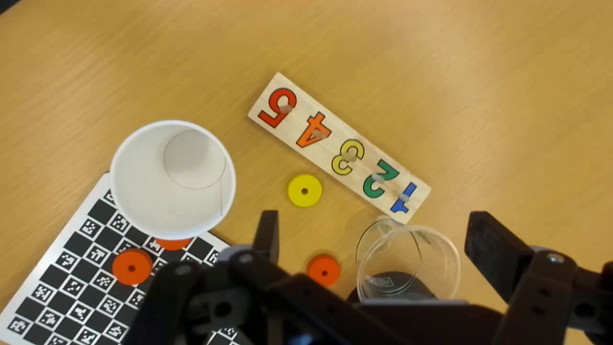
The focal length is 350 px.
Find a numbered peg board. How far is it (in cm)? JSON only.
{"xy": [339, 146], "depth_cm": 37.1}
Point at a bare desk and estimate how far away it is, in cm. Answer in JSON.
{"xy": [503, 119], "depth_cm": 40.8}
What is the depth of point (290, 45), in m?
0.355
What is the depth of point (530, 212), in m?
0.440
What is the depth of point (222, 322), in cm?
11.4
